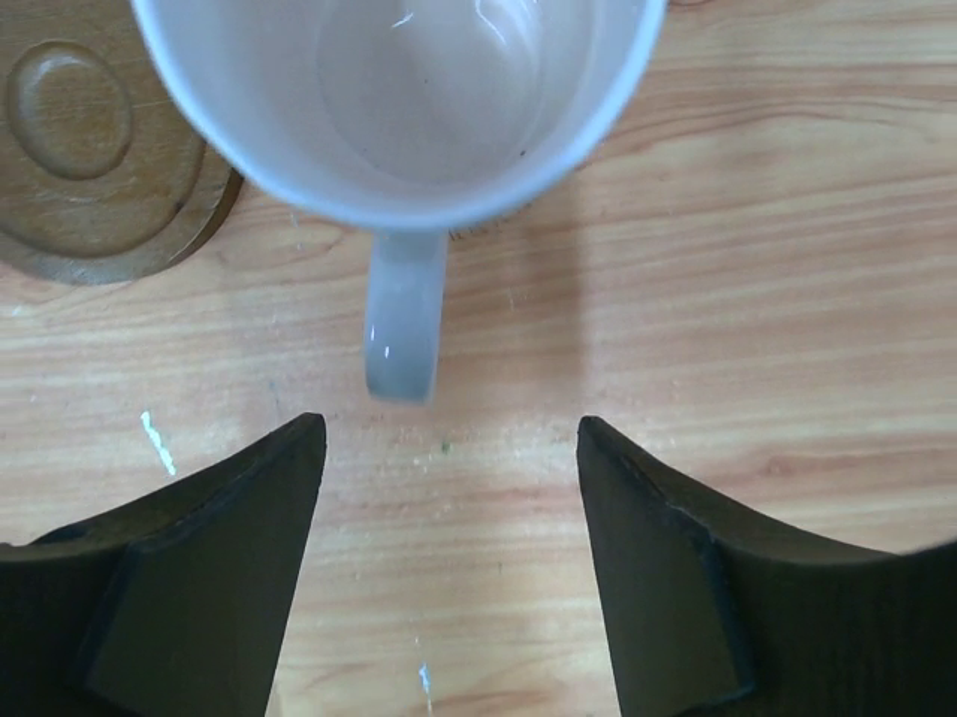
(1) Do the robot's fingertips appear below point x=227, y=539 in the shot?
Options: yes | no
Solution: no
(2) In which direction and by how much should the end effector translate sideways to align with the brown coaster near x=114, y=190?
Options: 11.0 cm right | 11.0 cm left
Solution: 11.0 cm left
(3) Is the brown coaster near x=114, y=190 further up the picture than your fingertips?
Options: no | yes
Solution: yes
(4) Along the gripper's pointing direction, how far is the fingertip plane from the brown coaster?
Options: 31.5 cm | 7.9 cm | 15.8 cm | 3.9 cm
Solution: 7.9 cm
